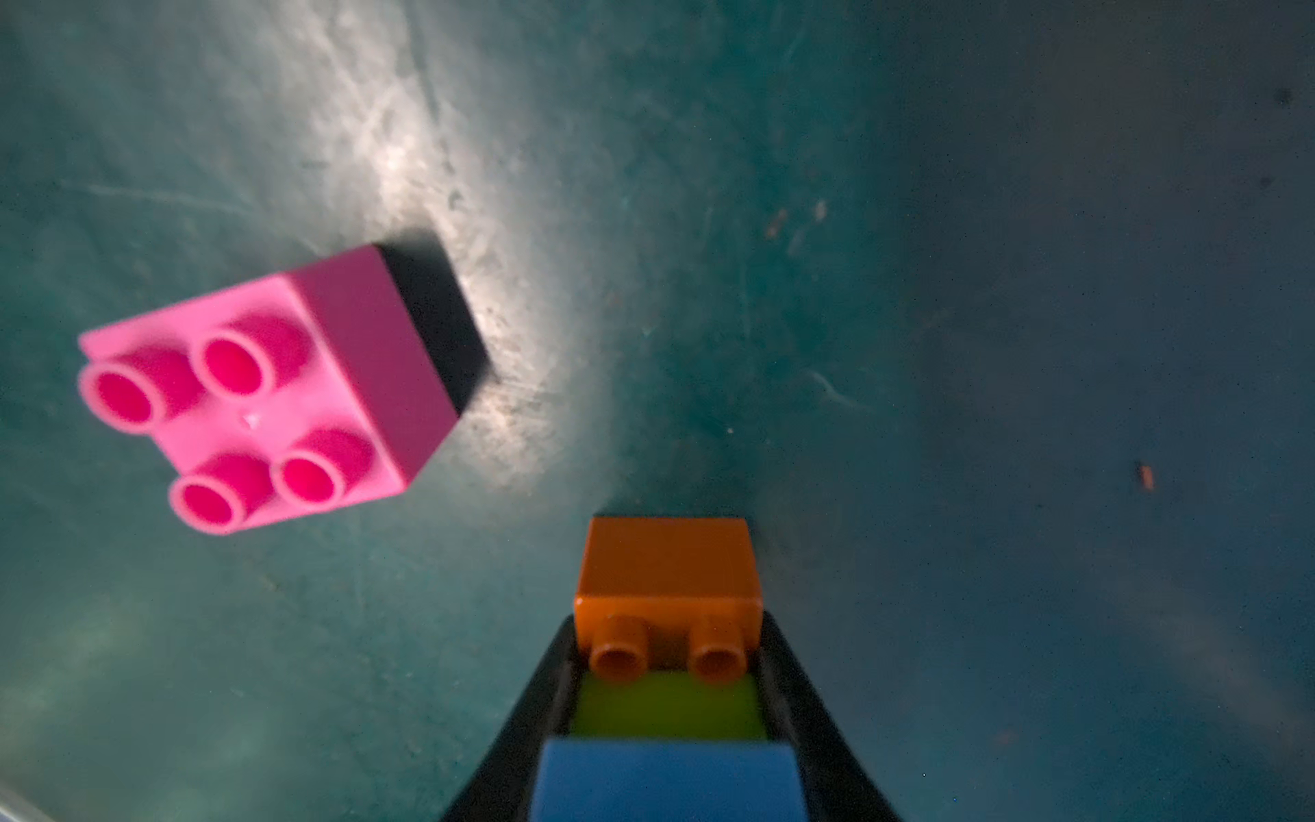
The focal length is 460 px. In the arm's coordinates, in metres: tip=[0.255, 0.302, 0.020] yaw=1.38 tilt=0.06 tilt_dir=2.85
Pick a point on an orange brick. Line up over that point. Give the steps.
Orange brick: at (664, 570)
Where the gripper would land: (675, 618)
Offset right in the picture ~ -0.003 m
Offset up in the picture ~ 0.027 m
Picture right, in the arm's axes = (cos(yaw), sin(yaw)) = (cos(1.38), sin(1.38)) = (0.190, 0.982)
Picture up, in the arm's axes = (-sin(yaw), cos(yaw)) = (-0.982, 0.190)
Move = offset right * picture right + offset up * picture up = -0.003 * (0.190, 0.982) + 0.027 * (-0.982, 0.190) = (-0.027, 0.002) m
Goal = tip + move = (0.255, 0.302) + (-0.027, 0.002) = (0.228, 0.304) m
Length of the move = sqrt((-0.027)**2 + 0.002**2) = 0.027 m
Already lined up (within 0.02 m)? 0.027 >= 0.02, so no
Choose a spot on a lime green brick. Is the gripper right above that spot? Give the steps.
Lime green brick: at (668, 708)
Where the gripper would land: (675, 618)
Offset right in the picture ~ -0.003 m
Offset up in the picture ~ 0.015 m, after correcting for the viewing angle (in raw pixels, the point is below the landing spot)
Picture right, in the arm's axes = (cos(yaw), sin(yaw)) = (cos(1.38), sin(1.38)) = (0.190, 0.982)
Picture up, in the arm's axes = (-sin(yaw), cos(yaw)) = (-0.982, 0.190)
Move = offset right * picture right + offset up * picture up = -0.003 * (0.190, 0.982) + 0.015 * (-0.982, 0.190) = (-0.015, 0.000) m
Goal = tip + move = (0.255, 0.302) + (-0.015, 0.000) = (0.240, 0.302) m
Length of the move = sqrt((-0.015)**2 + 0.000**2) = 0.015 m
Lined up (within 0.02 m)? 0.015 < 0.02, so yes
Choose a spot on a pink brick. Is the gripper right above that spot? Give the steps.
Pink brick: at (284, 384)
Where the gripper would land: (675, 618)
Offset right in the picture ~ -0.053 m
Offset up in the picture ~ 0.061 m
Picture right, in the arm's axes = (cos(yaw), sin(yaw)) = (cos(1.38), sin(1.38)) = (0.190, 0.982)
Picture up, in the arm's axes = (-sin(yaw), cos(yaw)) = (-0.982, 0.190)
Move = offset right * picture right + offset up * picture up = -0.053 * (0.190, 0.982) + 0.061 * (-0.982, 0.190) = (-0.070, -0.040) m
Goal = tip + move = (0.255, 0.302) + (-0.070, -0.040) = (0.185, 0.262) m
Length of the move = sqrt((-0.070)**2 + (-0.040)**2) = 0.081 m
Lined up (within 0.02 m)? 0.081 >= 0.02, so no
